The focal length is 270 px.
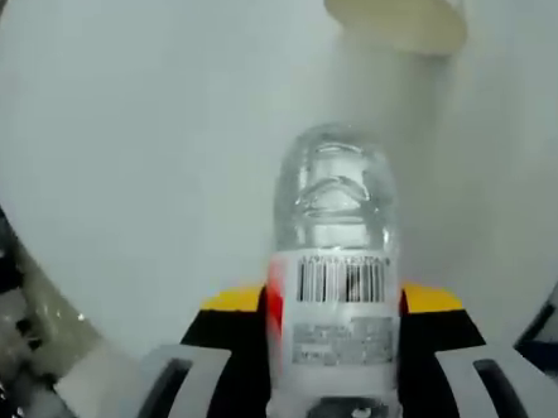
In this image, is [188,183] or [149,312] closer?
[188,183]

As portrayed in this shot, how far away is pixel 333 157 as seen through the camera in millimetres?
103

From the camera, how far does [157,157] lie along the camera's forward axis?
0.605 ft

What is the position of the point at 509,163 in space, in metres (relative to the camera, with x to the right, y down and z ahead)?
(0.152, -0.026, 0.128)

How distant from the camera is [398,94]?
13.6 centimetres

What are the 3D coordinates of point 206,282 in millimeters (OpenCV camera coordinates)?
(-60, 59, 205)

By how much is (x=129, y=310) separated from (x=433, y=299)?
0.946 feet

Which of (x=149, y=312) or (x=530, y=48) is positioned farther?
(x=149, y=312)

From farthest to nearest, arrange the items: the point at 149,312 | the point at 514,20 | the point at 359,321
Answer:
the point at 149,312
the point at 514,20
the point at 359,321

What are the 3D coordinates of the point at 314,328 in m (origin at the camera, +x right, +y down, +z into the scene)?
(0.009, 0.036, 0.075)

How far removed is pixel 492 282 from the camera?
0.15 m

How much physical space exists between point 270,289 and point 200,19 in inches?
6.99

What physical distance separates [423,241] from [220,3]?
0.710 feet

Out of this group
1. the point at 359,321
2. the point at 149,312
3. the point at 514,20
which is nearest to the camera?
the point at 359,321

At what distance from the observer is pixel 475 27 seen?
0.11m

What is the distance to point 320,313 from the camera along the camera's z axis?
75mm

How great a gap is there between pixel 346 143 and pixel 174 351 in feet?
0.33

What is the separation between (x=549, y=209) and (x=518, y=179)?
4.8 cm

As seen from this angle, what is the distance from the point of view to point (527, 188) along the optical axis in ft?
0.42

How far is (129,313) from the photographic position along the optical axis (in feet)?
0.82

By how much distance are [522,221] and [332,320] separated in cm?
17.2

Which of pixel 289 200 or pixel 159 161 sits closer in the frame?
pixel 289 200

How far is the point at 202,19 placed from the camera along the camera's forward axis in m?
0.15
